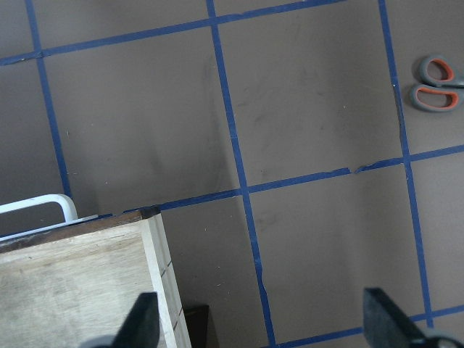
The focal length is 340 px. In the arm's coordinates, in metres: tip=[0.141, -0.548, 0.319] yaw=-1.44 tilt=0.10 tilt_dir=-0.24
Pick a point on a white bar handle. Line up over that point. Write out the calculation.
White bar handle: at (67, 203)
Going straight down, the gripper lands at: (236, 213)
Error right in the picture: about -0.170 m
Error up in the picture: about 0.032 m
Picture right, in the arm's axes = (cos(yaw), sin(yaw)) = (cos(-1.44), sin(-1.44)) = (0.130, -0.991)
Picture up, in the arm's axes = (-sin(yaw), cos(yaw)) = (0.991, 0.130)
Move = error right * picture right + error up * picture up = -0.170 * (0.130, -0.991) + 0.032 * (0.991, 0.130) = (0.010, 0.173) m
Target = tip + move = (0.141, -0.548) + (0.010, 0.173) = (0.151, -0.375) m
Length of the move = sqrt(0.010^2 + 0.173^2) = 0.173 m
Already lined up (within 0.02 m)? 0.173 >= 0.02, so no
